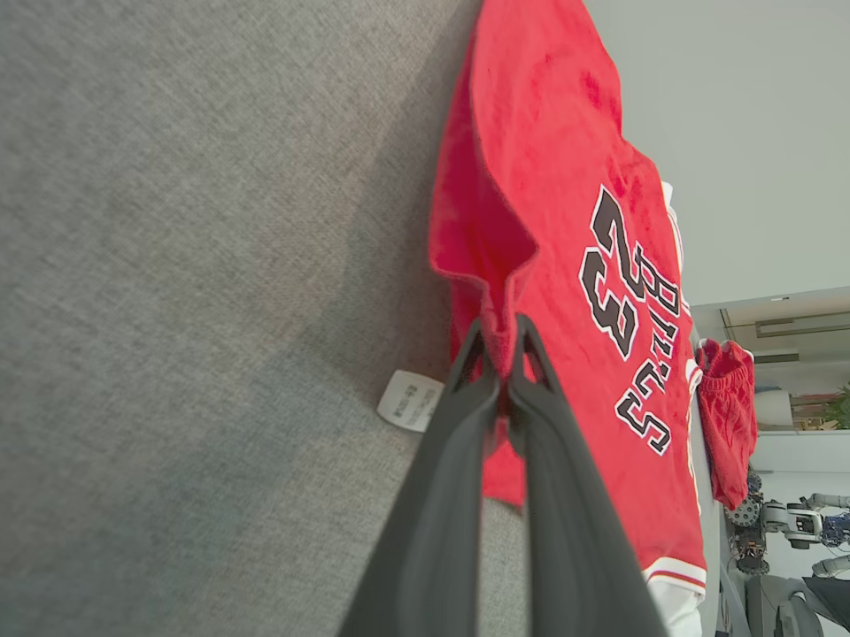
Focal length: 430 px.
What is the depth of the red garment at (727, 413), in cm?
49.8
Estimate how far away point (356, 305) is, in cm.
12.7
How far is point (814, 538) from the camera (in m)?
2.170
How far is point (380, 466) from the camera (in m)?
0.135
